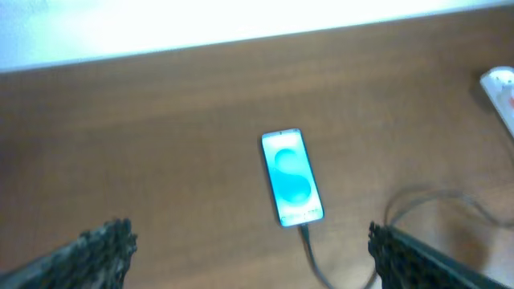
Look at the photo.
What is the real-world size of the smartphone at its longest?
~0.166 meters
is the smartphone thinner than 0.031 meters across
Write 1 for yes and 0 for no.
0
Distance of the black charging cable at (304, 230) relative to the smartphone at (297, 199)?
~0.051 meters
